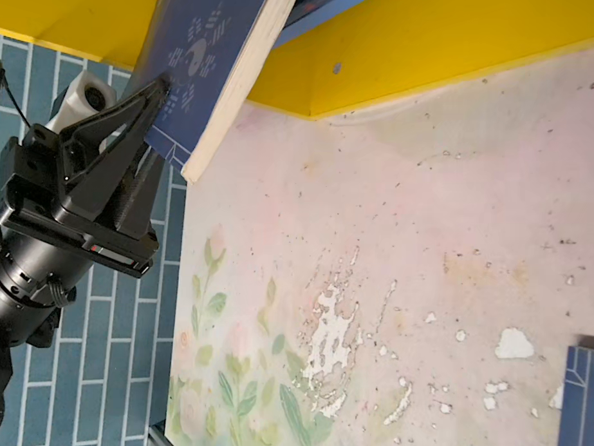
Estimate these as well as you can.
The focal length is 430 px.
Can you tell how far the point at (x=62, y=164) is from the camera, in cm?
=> 22cm.
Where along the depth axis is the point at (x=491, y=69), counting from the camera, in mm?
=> 331mm.
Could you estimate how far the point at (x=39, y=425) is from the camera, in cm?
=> 56cm.
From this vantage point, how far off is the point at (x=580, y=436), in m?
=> 0.27m.
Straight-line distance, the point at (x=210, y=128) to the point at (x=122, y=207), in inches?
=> 3in.
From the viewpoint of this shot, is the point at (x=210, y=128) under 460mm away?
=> Yes.
